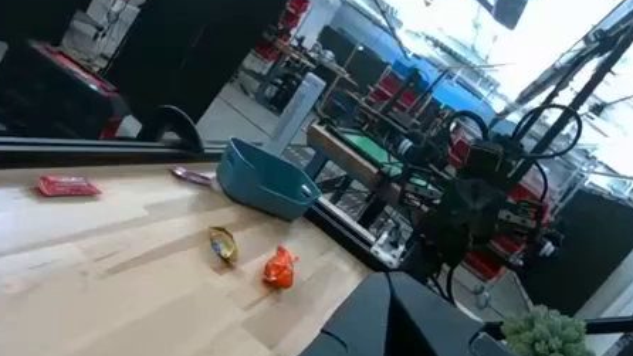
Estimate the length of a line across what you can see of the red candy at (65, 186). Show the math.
Actual size ~ 5.1 cm
Edge pixels: (37, 186), (94, 186)
Apparent size = 94 - 37 = 57 px
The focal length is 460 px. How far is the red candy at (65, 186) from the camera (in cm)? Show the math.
Distance from the camera = focal length * actual size / apparent size = 460 * 5.1 / 57 = 41.2 cm
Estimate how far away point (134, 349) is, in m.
0.319
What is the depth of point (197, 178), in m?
0.633
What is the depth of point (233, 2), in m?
2.785
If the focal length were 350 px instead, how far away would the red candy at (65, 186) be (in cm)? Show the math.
Distance from the camera = focal length * actual size / apparent size = 350 * 5.1 / 57 = 31.3 cm
